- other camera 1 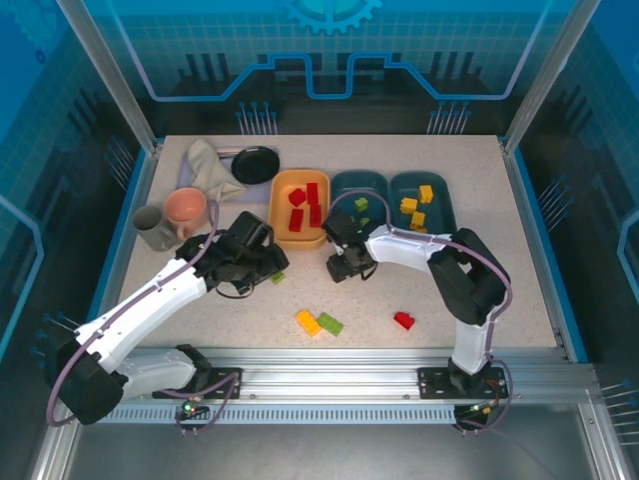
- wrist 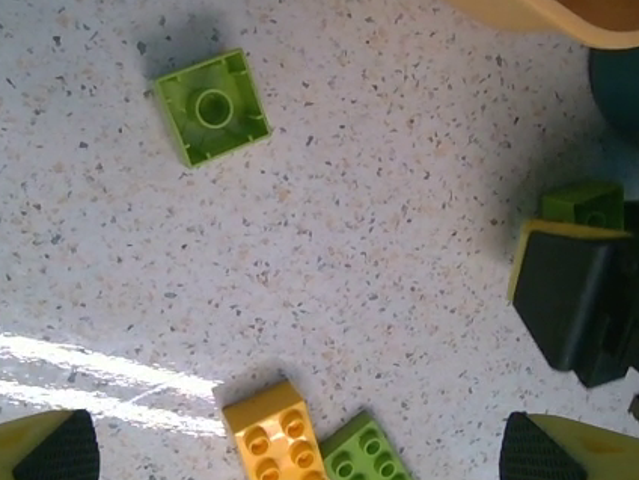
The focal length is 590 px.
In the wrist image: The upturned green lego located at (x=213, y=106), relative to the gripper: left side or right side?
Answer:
left
